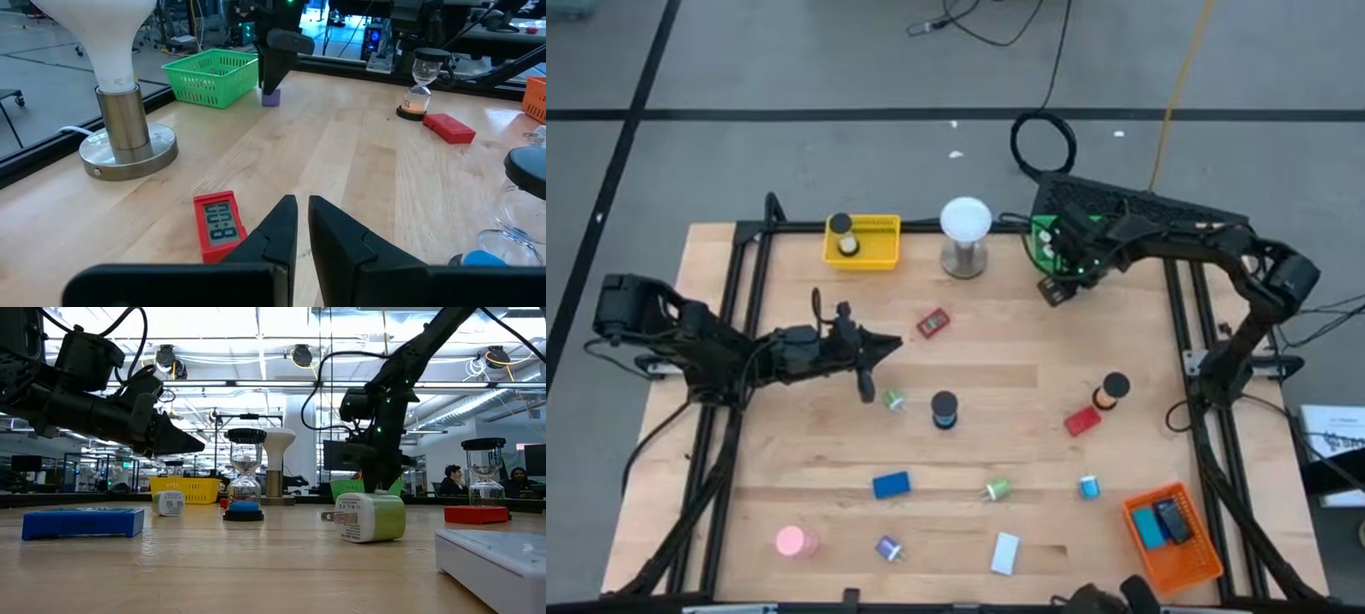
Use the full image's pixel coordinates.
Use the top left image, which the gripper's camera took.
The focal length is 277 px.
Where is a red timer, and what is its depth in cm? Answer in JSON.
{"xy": [217, 227], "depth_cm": 21.1}
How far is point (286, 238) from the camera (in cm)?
7.0
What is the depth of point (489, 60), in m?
0.786
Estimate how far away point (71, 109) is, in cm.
227.2
